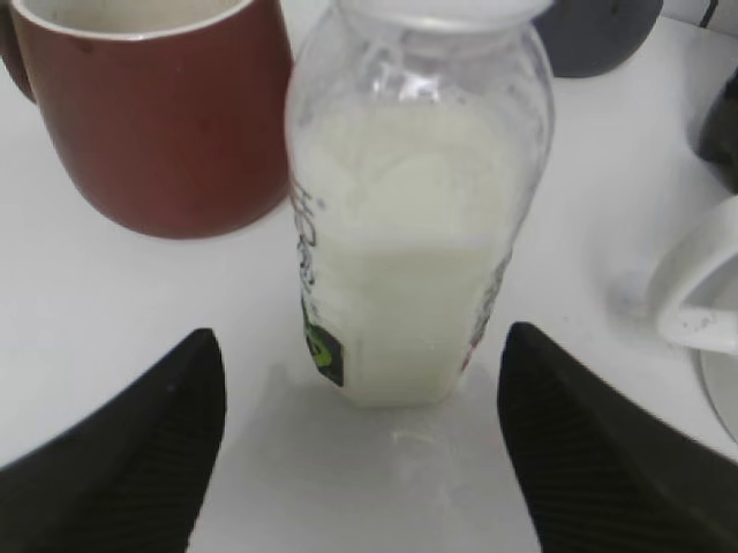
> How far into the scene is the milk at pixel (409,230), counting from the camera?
Approx. 10.7 centimeters
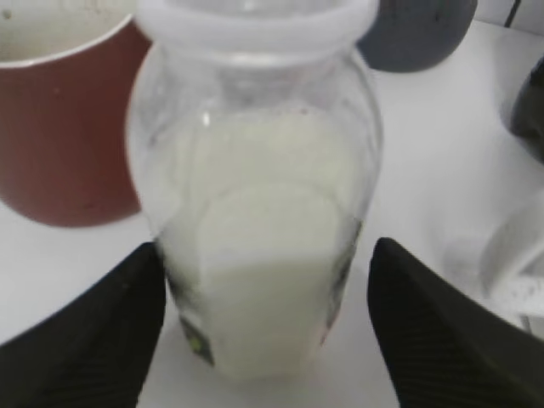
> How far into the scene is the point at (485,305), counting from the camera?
Approx. 16.4 centimeters
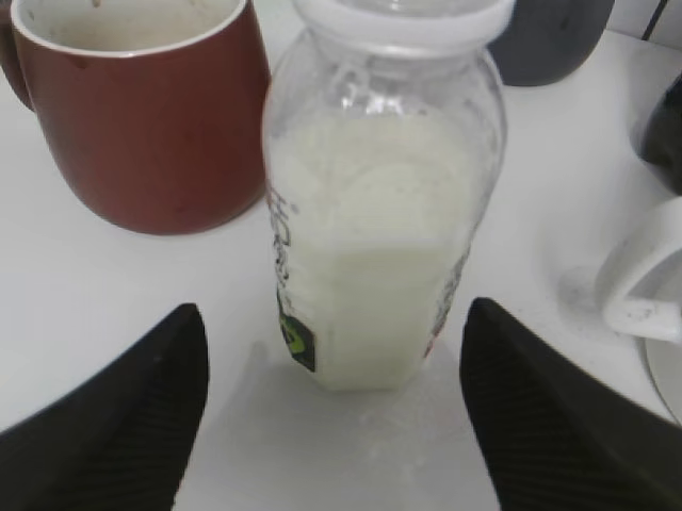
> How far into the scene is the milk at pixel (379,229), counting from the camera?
Approx. 10.8 centimeters
